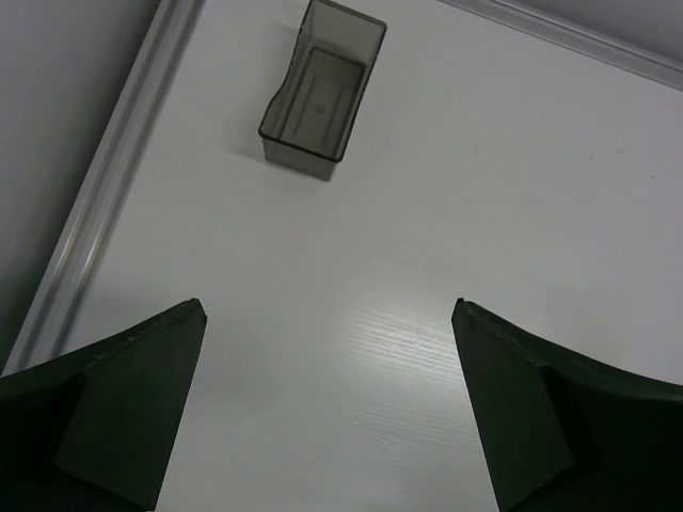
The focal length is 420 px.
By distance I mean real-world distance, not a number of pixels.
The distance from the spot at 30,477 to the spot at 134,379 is 32 millimetres.
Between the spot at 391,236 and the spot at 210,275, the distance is 187 millimetres.
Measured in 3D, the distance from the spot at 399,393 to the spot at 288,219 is 207 millimetres.
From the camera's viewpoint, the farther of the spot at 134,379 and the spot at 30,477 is the spot at 134,379.
